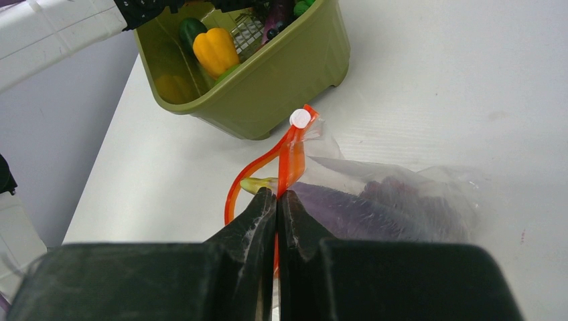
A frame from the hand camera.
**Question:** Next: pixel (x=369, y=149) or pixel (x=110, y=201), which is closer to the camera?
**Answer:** Pixel (x=369, y=149) is nearer the lens.

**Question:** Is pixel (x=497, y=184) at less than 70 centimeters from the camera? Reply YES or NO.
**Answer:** YES

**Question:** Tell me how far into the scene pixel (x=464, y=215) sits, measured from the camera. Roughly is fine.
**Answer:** About 33 centimeters.

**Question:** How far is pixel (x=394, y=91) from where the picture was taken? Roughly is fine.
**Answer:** About 41 centimeters from the camera.

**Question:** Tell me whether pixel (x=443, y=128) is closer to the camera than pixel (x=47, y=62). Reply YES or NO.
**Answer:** NO

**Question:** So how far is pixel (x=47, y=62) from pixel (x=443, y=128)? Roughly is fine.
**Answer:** ~45 centimeters

